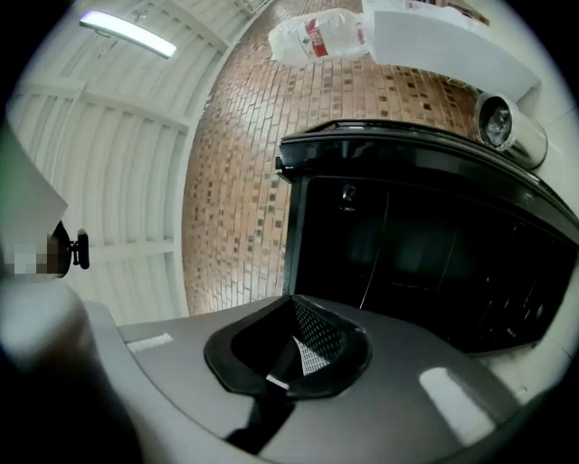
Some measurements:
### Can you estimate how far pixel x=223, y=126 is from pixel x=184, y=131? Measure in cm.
Roughly 98.3 centimetres in a straight line.

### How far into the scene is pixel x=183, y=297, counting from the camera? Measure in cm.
Roughly 137.0 centimetres from the viewpoint.

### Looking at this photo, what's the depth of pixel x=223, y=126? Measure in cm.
Somewhere near 89.7 centimetres.

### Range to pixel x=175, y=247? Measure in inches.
The depth is 52.3 inches.

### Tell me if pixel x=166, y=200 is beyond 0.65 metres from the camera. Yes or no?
Yes

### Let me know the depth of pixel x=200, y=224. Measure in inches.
The camera is 41.1 inches from pixel x=200, y=224.

